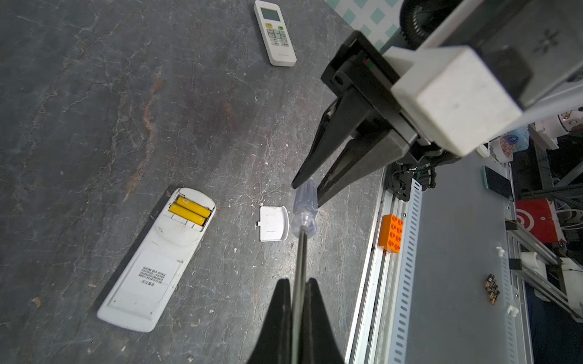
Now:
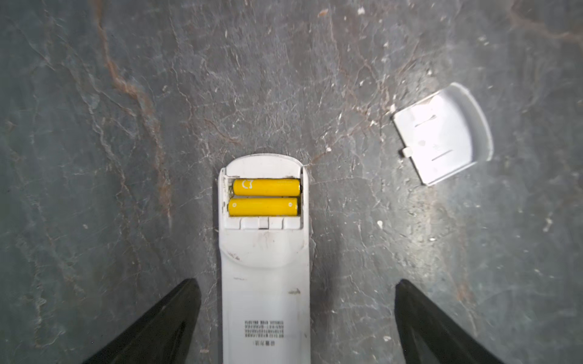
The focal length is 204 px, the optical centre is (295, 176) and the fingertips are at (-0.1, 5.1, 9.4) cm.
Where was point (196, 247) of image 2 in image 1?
[132, 219]
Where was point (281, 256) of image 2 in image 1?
[184, 240]
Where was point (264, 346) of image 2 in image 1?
[147, 284]
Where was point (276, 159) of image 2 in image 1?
[206, 197]
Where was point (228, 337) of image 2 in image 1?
[127, 273]
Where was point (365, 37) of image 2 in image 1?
[263, 173]
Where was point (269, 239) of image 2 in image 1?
[183, 229]
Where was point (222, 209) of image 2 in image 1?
[167, 205]
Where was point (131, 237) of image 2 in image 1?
[91, 194]
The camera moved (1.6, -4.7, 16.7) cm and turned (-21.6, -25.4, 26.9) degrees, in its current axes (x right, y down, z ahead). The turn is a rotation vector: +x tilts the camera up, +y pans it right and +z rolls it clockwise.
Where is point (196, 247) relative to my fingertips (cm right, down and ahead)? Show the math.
In image 1: (132, 219)
Lens distortion: small
Without the rotation = (132, 219) rotated by (21.6, 25.4, -26.9) degrees = (261, 178)
Parallax in y = 178 − 247 = -69 px
Pixels from centre = 178 − 176 = 2 px
Depth = (focal length × move down − pixels from centre × move ahead) / parallax = (204 × (-4.7) − 2 × 16.7) / (-69) = (-958.8 − 33.4) / (-69) = -992.2 / (-69) = 14.4 cm
Right of the camera ≈ -7.0 cm
Down from the camera ≈ 4.7 cm
Offset = (right, down, depth) − fingertips = (-7.0, 4.7, 14.4) − (-0.1, 5.1, 9.4) = (-6.9, -0.4, 5.0) cm
Is that point where the fingertips would close? no
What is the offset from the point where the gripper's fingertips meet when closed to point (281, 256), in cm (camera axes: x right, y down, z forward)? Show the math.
In image 1: (184, 240)
Lens distortion: small
Without the rotation = (184, 240) rotated by (21.6, 25.4, -26.9) degrees = (302, 177)
Parallax in y = 177 − 256 = -79 px
Pixels from centre = 177 − 176 = 1 px
Depth = (focal length × move down − pixels from centre × move ahead) / parallax = (204 × (-4.7) − 1 × 16.7) / (-79) = (-958.8 − 16.7) / (-79) = -975.5 / (-79) = 12.3 cm
Right of the camera ≈ -0.8 cm
Down from the camera ≈ 4.6 cm
Offset = (right, down, depth) − fingertips = (-0.8, 4.6, 12.3) − (-0.1, 5.1, 9.4) = (-0.7, -0.5, 2.9) cm
Is that point where the fingertips would close? no
